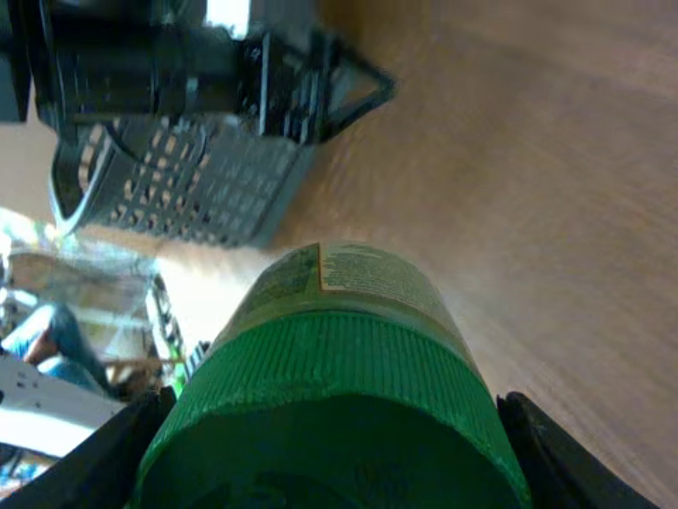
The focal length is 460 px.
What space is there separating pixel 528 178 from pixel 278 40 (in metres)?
0.294

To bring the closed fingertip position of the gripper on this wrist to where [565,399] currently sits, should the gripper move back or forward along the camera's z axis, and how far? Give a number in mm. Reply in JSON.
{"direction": "forward", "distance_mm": 283}

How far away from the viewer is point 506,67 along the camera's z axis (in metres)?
0.504

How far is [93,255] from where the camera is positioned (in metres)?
2.568

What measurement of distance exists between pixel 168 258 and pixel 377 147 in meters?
0.564

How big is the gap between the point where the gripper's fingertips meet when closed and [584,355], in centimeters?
35.1

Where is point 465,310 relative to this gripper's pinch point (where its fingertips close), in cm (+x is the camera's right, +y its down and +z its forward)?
(12.9, 2.1, 36.5)

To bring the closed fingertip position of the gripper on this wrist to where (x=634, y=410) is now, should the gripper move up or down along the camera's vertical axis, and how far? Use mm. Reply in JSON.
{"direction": "down", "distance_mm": 81}

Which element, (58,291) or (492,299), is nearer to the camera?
(492,299)

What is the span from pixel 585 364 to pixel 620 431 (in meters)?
0.054

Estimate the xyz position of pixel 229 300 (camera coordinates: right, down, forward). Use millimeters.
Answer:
(-183, 76, 758)

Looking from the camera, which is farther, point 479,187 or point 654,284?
point 479,187

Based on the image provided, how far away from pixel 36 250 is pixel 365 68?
2.647m

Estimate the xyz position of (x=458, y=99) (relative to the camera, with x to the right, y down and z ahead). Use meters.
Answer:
(0.139, -0.181, 0.538)

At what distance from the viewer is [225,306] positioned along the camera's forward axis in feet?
2.491

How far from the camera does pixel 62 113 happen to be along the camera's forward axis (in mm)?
240

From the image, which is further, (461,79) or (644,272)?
(461,79)

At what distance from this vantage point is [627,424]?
13.59 inches

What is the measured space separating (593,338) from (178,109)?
0.356m

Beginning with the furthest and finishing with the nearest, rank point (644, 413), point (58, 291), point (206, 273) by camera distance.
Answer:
point (58, 291) > point (206, 273) > point (644, 413)

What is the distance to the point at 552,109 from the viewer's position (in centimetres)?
45.4

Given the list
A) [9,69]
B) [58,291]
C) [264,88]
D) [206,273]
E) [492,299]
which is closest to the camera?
[9,69]

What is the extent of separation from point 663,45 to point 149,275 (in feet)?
9.107

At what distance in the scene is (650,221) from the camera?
14.58 inches

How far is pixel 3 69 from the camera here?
21.1 cm

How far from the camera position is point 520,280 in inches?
16.93

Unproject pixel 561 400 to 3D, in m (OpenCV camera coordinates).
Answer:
(0.182, 0.120, 0.380)
